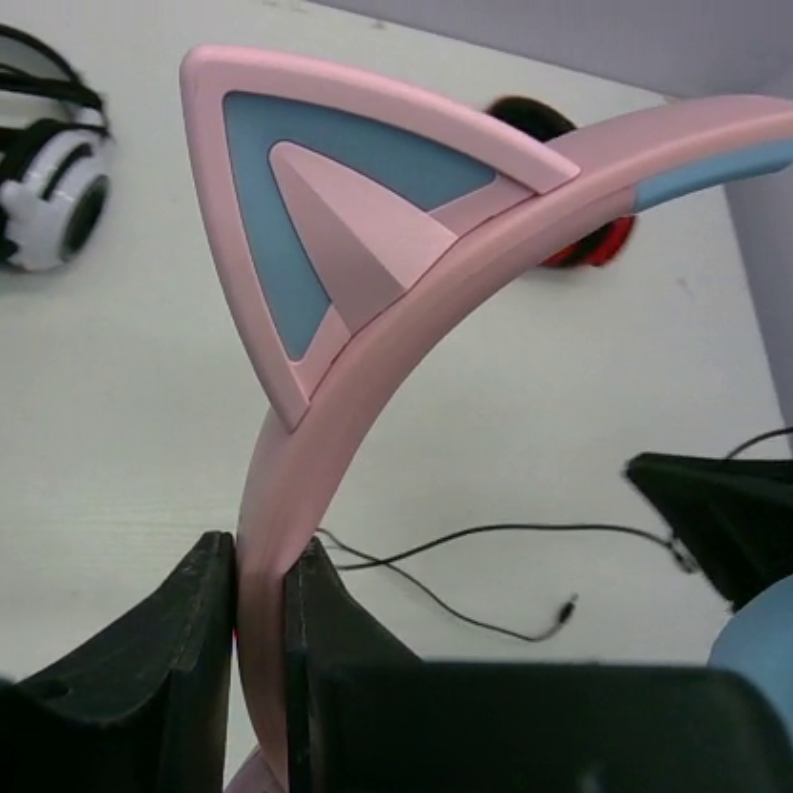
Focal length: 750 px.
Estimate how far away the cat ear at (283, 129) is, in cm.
9.2
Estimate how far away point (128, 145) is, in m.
0.587
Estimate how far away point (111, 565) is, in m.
0.500
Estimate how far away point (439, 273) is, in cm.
9.8
